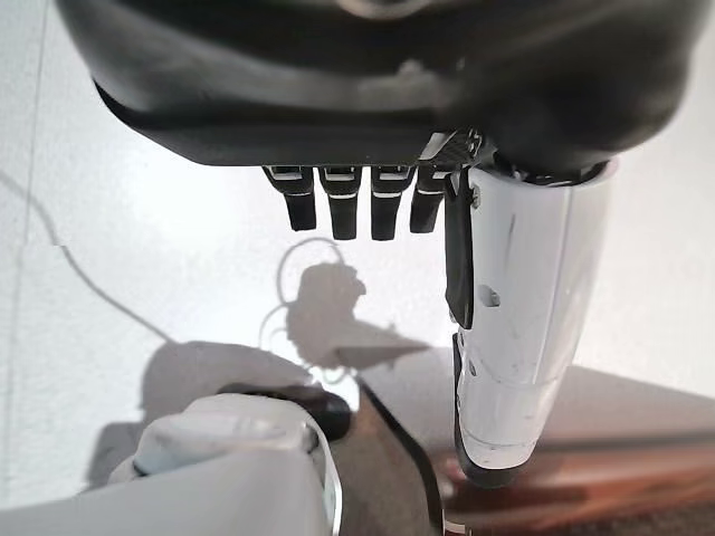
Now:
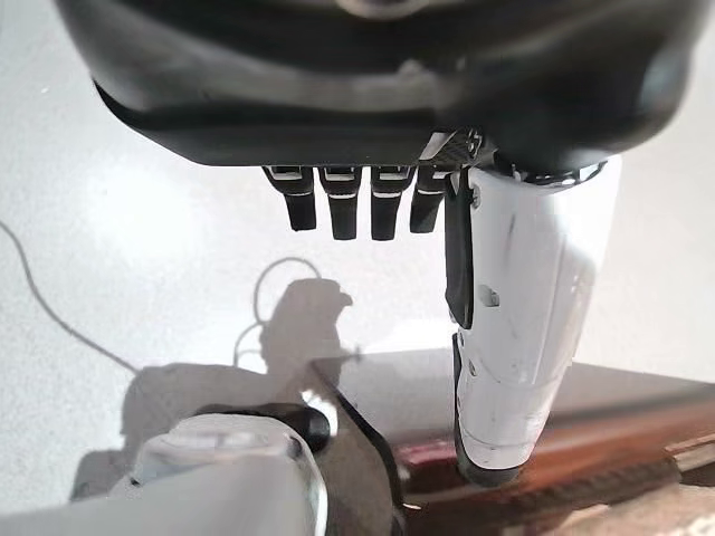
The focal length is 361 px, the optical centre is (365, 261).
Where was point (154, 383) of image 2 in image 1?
[182, 357]
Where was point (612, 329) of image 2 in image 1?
[662, 342]
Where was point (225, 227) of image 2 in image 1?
[259, 206]
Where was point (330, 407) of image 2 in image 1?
[353, 394]
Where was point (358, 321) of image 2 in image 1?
[387, 311]
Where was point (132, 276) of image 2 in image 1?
[167, 249]
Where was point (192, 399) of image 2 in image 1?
[218, 375]
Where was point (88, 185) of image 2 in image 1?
[131, 157]
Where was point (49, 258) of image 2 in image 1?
[90, 226]
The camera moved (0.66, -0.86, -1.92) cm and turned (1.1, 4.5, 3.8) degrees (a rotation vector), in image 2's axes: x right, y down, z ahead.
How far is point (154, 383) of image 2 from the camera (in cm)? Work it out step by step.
In image 1: (182, 357)
Lens distortion: small
With the camera's turn undone = (182, 357) rotated by (-1.1, -4.5, -3.8) degrees = (151, 382)
Shift in x = 151 − 154 = -3 px, too small to triangulate
Depth ≈ 48.1 cm
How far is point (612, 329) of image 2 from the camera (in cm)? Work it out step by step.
In image 1: (662, 342)
Lens distortion: small
With the camera's turn undone = (662, 342) rotated by (-1.1, -4.5, -3.8) degrees = (623, 326)
Shift in x = 623 − 612 = 11 px
Pixels from centre = 623 − 365 = 258 px
Depth = (focal length × move right − pixels from centre × move ahead) / shift = (361 × 0.66 − 258 × (-1.92)) / 11 = (238.26 − (-495.36)) / 11 = 733.62 / 11 = 66.7 cm
